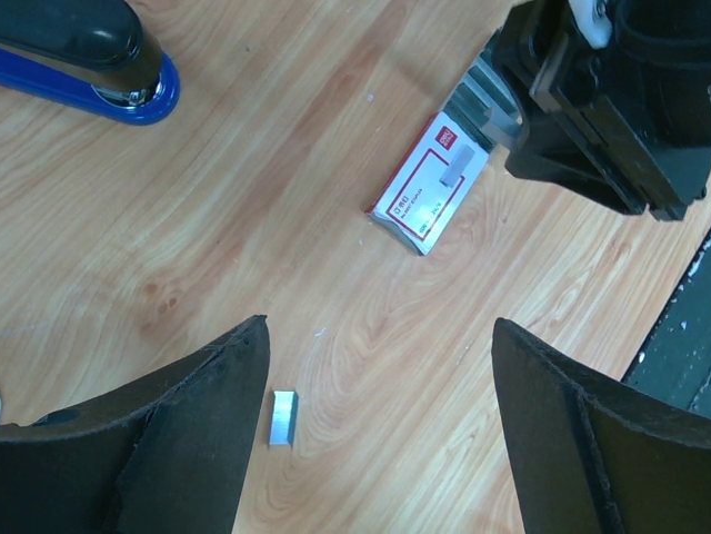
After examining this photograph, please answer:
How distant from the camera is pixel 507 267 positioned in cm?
28.6

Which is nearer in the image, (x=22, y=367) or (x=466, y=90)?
(x=22, y=367)

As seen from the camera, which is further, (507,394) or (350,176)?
(350,176)

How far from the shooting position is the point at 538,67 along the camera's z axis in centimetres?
13.9

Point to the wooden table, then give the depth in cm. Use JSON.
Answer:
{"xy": [126, 256], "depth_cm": 22.7}

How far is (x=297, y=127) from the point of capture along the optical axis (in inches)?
9.63

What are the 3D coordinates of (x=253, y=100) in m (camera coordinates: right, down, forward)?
(-0.049, -0.081, 0.238)

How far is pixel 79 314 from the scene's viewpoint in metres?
0.224

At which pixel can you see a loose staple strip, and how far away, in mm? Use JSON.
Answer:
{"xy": [282, 418], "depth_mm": 252}

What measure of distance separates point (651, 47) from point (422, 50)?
0.151m

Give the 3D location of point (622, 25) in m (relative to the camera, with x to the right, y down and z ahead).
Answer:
(0.074, -0.067, 0.128)

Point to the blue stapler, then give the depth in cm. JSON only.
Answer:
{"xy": [38, 50], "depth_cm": 16.2}

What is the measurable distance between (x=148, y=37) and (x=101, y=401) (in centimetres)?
14.2

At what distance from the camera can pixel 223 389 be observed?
107 millimetres

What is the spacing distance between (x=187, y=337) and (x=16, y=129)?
0.115 metres

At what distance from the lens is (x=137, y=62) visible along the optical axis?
173mm

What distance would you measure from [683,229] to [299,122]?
27.8cm

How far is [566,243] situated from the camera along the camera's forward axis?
29.8 centimetres

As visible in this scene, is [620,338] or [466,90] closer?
[466,90]

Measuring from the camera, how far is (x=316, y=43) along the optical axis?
9.61 inches
